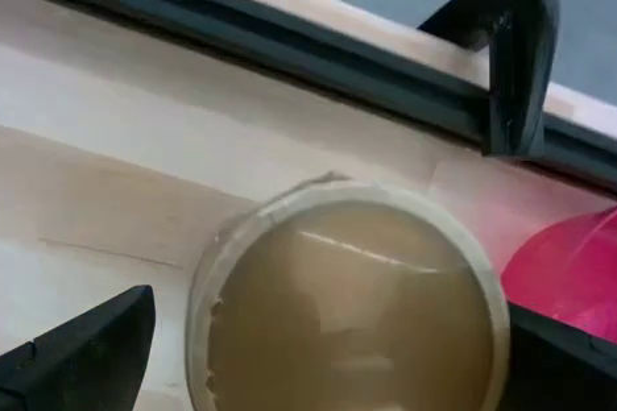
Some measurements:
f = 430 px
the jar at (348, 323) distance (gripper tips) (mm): 36
